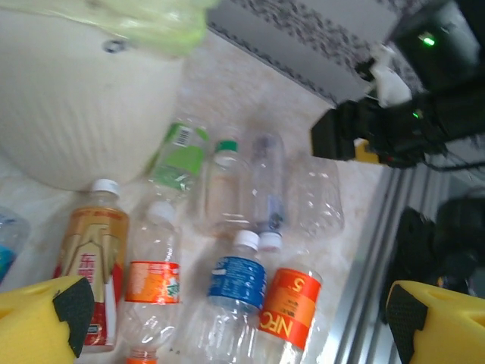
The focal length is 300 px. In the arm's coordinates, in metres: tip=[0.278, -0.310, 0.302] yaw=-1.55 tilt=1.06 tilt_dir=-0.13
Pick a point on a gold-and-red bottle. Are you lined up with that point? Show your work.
Gold-and-red bottle: pixel (93, 249)
Going straight down, the gripper lands at: (168, 353)
Gap right in the picture ~ -0.090 m
Gap up in the picture ~ 0.084 m
Picture right, in the arm's axes = (cos(yaw), sin(yaw)) = (cos(-1.55), sin(-1.55)) = (0.021, -1.000)
Picture up, in the arm's axes = (-sin(yaw), cos(yaw)) = (1.000, 0.021)
Move = gap right * picture right + gap up * picture up = -0.090 * (0.021, -1.000) + 0.084 * (1.000, 0.021) = (0.082, 0.092) m
Target = tip + move = (0.278, -0.310) + (0.082, 0.092) = (0.360, -0.218) m
Length of the move = sqrt(0.082**2 + 0.092**2) = 0.123 m
Lined up (within 0.02 m)? 0.123 >= 0.02, so no
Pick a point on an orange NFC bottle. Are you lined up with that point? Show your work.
Orange NFC bottle: pixel (286, 314)
Going straight down, the gripper lands at: (168, 353)
Gap right in the picture ~ 0.117 m
Gap up in the picture ~ 0.038 m
Picture right, in the arm's axes = (cos(yaw), sin(yaw)) = (cos(-1.55), sin(-1.55)) = (0.021, -1.000)
Picture up, in the arm's axes = (-sin(yaw), cos(yaw)) = (1.000, 0.021)
Move = gap right * picture right + gap up * picture up = 0.117 * (0.021, -1.000) + 0.038 * (1.000, 0.021) = (0.040, -0.116) m
Target = tip + move = (0.278, -0.310) + (0.040, -0.116) = (0.318, -0.426) m
Length of the move = sqrt(0.040**2 + (-0.116)**2) = 0.123 m
Lined up (within 0.02 m)? 0.123 >= 0.02, so no
